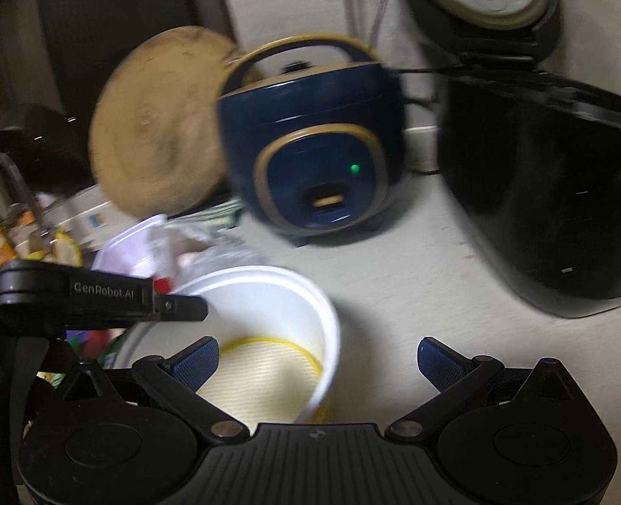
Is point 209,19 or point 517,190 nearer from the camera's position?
point 517,190

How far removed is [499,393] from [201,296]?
0.184m

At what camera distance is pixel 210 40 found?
359 millimetres

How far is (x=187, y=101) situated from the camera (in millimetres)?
405

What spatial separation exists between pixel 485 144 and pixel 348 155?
0.378 feet

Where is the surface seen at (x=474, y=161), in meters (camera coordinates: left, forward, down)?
(-0.138, 0.226, -0.079)

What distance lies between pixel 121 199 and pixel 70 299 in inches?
19.66

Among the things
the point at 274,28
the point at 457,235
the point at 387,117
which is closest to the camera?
the point at 387,117

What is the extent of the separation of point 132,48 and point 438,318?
2.365 ft

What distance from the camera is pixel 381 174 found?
0.906 feet

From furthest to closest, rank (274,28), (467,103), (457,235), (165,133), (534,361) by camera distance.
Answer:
(165,133) > (274,28) > (457,235) > (467,103) > (534,361)

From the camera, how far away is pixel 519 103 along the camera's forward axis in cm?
13.6

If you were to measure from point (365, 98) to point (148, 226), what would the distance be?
34.3 centimetres

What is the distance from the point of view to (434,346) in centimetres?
11.5

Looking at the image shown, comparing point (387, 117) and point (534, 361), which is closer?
point (534, 361)

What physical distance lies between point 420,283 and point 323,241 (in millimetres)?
128

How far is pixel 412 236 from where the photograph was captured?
1.058 feet

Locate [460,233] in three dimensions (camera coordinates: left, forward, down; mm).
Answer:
(-163, 307, -22)

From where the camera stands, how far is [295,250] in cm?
35.1

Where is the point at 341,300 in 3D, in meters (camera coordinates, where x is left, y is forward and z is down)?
(-0.027, 0.270, 0.043)

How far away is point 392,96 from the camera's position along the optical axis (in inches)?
10.57

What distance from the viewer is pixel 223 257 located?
266 mm

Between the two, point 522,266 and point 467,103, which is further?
point 467,103
